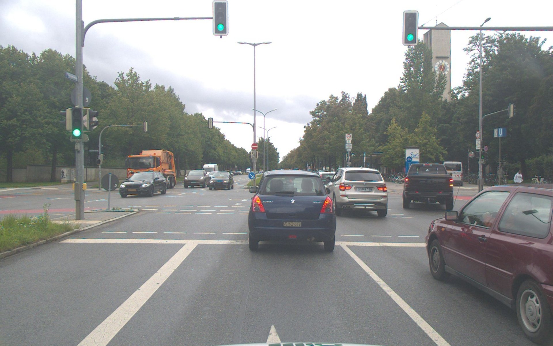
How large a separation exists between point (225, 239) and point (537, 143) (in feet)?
148

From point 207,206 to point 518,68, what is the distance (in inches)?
1681

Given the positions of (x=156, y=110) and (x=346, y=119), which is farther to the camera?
(x=346, y=119)

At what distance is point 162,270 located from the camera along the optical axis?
279 inches

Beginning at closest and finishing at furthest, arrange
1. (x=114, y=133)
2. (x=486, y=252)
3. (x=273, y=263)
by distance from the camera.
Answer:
1. (x=486, y=252)
2. (x=273, y=263)
3. (x=114, y=133)

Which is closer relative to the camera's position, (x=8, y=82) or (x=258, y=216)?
(x=258, y=216)

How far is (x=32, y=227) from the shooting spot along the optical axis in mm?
9440

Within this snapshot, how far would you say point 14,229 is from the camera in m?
9.12

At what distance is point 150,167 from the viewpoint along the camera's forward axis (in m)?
38.5

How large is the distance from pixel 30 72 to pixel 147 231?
47525 mm

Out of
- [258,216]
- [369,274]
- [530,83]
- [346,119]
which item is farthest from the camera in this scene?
[346,119]

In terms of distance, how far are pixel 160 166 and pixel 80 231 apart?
28.8 m

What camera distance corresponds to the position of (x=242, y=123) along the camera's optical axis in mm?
42916

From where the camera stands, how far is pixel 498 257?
5.00 m

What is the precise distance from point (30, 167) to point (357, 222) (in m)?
50.5

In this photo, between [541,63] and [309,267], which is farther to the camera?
[541,63]

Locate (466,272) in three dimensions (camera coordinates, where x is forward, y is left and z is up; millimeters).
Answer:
(5898, -2346, -1239)

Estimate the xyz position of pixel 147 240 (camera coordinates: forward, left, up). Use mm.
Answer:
(9858, 2823, -1429)

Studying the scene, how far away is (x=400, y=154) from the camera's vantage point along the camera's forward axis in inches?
2244

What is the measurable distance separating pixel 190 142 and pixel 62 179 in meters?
27.2

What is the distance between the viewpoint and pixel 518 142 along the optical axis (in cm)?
4984

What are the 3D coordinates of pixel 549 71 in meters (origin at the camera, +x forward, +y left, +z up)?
(46.91, -27.07, 9.48)

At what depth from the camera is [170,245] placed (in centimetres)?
929
